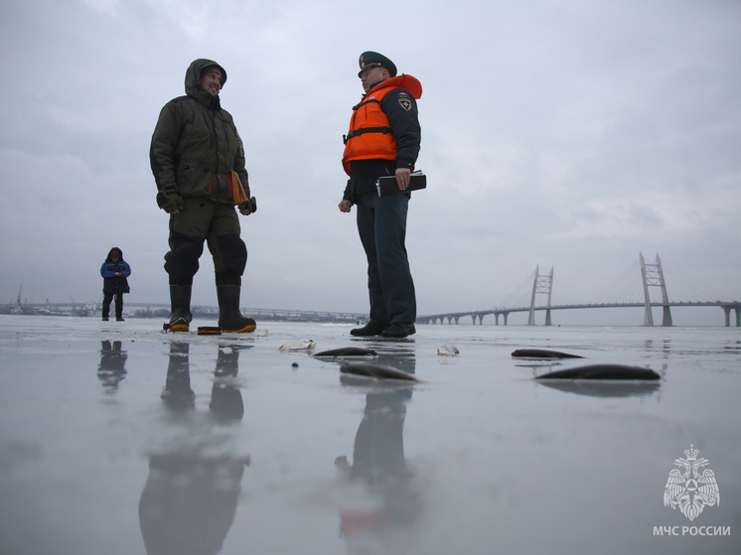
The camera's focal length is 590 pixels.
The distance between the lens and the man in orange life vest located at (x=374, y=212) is 3.8 m.
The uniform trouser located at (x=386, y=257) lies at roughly 3.6 m from the camera.
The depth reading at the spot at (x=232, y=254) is 4.0 m.
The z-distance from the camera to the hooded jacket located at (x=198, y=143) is 3.9 m.
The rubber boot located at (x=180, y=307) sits 3.9 m from the camera.
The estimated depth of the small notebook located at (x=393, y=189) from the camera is 3.6 m.
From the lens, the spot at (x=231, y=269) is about 4.0 m away.
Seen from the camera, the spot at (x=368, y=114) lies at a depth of 3.7 m.
